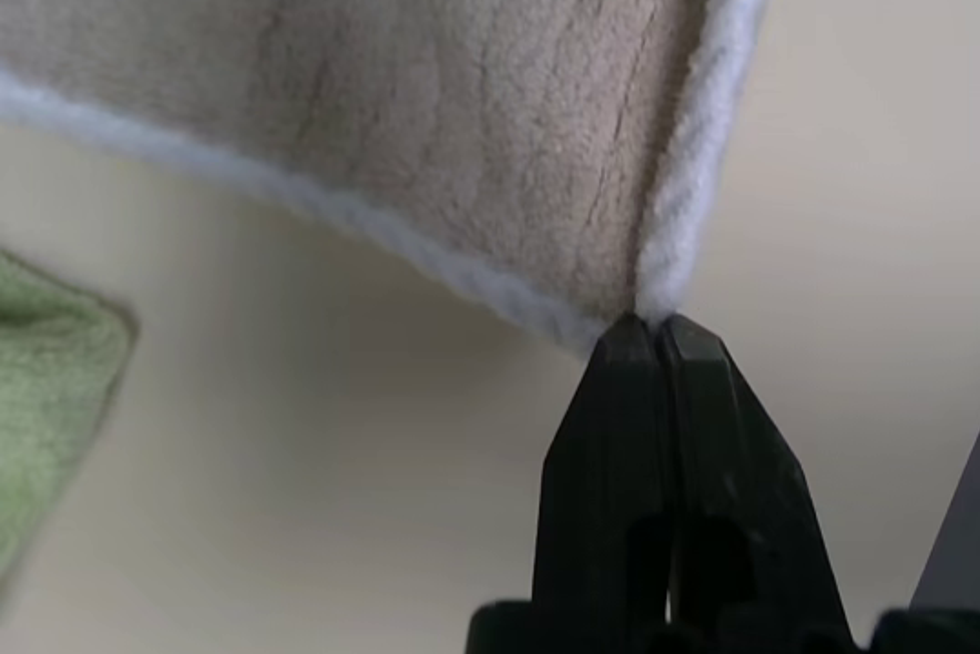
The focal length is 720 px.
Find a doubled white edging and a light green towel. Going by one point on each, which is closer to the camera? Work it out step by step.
Doubled white edging: pixel (689, 168), depth ≈ 14.6 cm
Light green towel: pixel (62, 345), depth ≈ 16.9 cm
Comparison: 14.6 < 16.9
Closer to the camera: doubled white edging
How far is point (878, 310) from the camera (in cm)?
20.4
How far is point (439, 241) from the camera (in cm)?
15.2
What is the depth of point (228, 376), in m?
0.186
